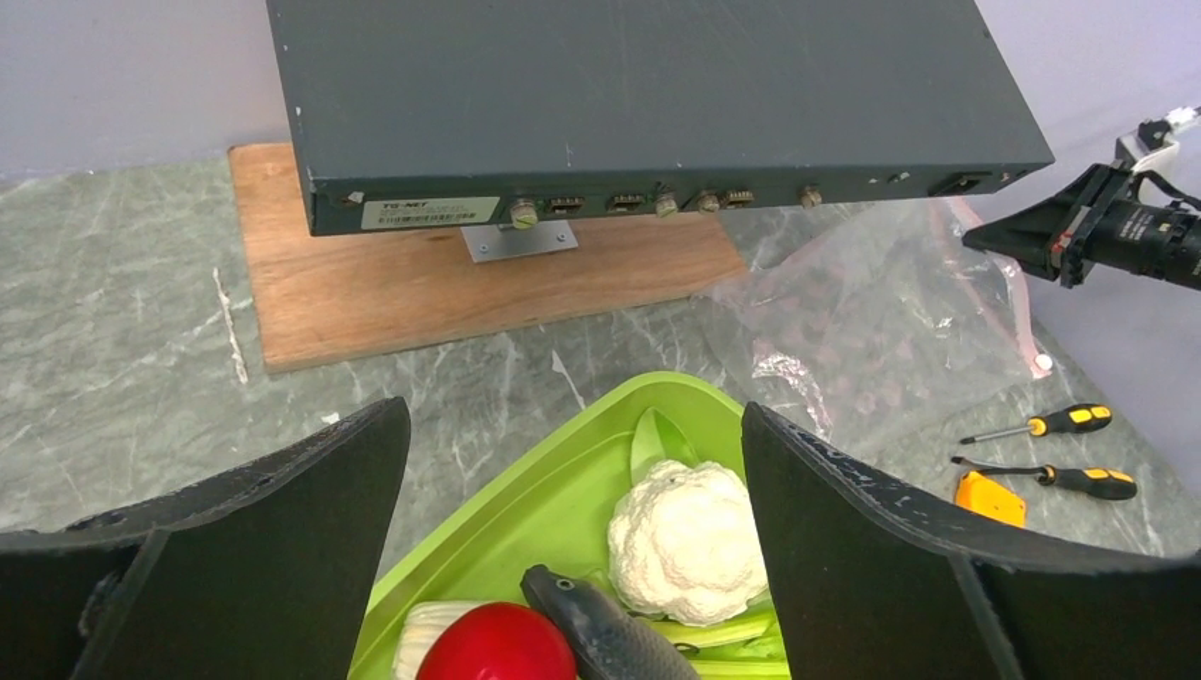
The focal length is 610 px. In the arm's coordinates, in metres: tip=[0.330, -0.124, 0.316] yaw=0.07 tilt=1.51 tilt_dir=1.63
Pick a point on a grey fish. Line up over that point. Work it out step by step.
Grey fish: at (623, 652)
Where the gripper would land: (476, 602)
Error right in the image ≈ 0.083 m
Error up in the image ≈ -0.016 m
Image right, in the arm's axes = (cos(yaw), sin(yaw)) = (cos(0.07), sin(0.07)) = (0.998, 0.070)
Image up, in the arm's axes = (-sin(yaw), cos(yaw)) = (-0.070, 0.998)
Move = error right * image right + error up * image up = 0.083 * (0.998, 0.070) + (-0.016) * (-0.070, 0.998) = (0.084, -0.010) m
Goal = tip + move = (0.330, -0.124) + (0.084, -0.010) = (0.414, -0.134) m
Length of the move = sqrt(0.084^2 + (-0.010)^2) = 0.085 m
Lined up before moving (within 0.02 m)? 0.085 >= 0.02, so no
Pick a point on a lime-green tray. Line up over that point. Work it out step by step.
Lime-green tray: at (536, 516)
Where the gripper would land: (476, 602)
Error right in the image ≈ 0.043 m
Error up in the image ≈ 0.081 m
Image right, in the arm's axes = (cos(yaw), sin(yaw)) = (cos(0.07), sin(0.07)) = (0.998, 0.070)
Image up, in the arm's axes = (-sin(yaw), cos(yaw)) = (-0.070, 0.998)
Move = error right * image right + error up * image up = 0.043 * (0.998, 0.070) + 0.081 * (-0.070, 0.998) = (0.037, 0.084) m
Goal = tip + move = (0.330, -0.124) + (0.037, 0.084) = (0.367, -0.040) m
Length of the move = sqrt(0.037^2 + 0.084^2) = 0.092 m
Lined up before moving (within 0.02 m)? 0.092 >= 0.02, so no
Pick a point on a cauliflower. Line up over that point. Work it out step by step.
Cauliflower: at (686, 556)
Where the gripper would land: (476, 602)
Error right in the image ≈ 0.124 m
Error up in the image ≈ 0.040 m
Image right, in the arm's axes = (cos(yaw), sin(yaw)) = (cos(0.07), sin(0.07)) = (0.998, 0.070)
Image up, in the arm's axes = (-sin(yaw), cos(yaw)) = (-0.070, 0.998)
Move = error right * image right + error up * image up = 0.124 * (0.998, 0.070) + 0.040 * (-0.070, 0.998) = (0.121, 0.049) m
Goal = tip + move = (0.330, -0.124) + (0.121, 0.049) = (0.451, -0.075) m
Length of the move = sqrt(0.121^2 + 0.049^2) = 0.131 m
Lined up before moving (within 0.02 m)? 0.131 >= 0.02, so no
